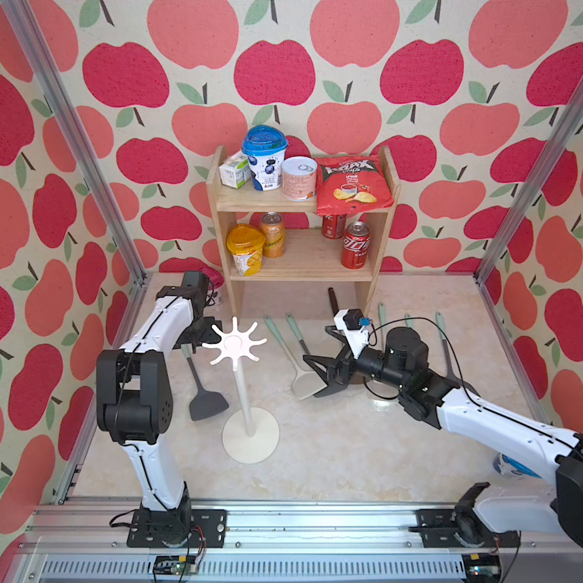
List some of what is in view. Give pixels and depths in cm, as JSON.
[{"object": "pink tin can", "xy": [298, 173], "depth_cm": 74.5}, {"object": "small white green carton", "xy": [235, 172], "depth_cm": 78.4}, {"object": "red chips bag", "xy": [344, 186], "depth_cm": 76.0}, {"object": "wooden two-tier shelf", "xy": [309, 255], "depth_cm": 98.8}, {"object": "yellow mango cup", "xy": [245, 241], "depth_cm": 86.6}, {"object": "blue lid yogurt cup", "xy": [265, 146], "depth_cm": 75.1}]
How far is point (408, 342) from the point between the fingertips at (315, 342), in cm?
21.4
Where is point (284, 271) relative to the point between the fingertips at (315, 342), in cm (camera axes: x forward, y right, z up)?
18.5, -6.9, 17.0
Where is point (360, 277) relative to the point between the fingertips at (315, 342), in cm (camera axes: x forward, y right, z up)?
17.1, 13.0, 15.4
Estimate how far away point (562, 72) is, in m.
0.804
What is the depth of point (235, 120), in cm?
88.8
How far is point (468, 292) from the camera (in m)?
1.180
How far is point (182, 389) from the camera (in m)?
0.958
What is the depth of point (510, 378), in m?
0.986
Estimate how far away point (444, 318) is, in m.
1.112
